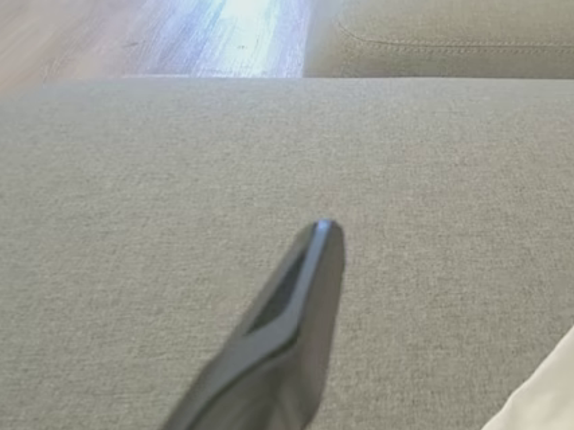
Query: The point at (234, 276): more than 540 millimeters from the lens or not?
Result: no
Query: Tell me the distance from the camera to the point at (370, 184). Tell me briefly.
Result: Around 345 millimeters.
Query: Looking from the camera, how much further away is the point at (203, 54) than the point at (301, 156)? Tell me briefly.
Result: About 1082 millimeters.
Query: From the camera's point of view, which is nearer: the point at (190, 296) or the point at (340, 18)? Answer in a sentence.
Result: Pretty sure it's the point at (190, 296).
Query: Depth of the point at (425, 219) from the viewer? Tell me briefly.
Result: Maybe 314 millimeters.
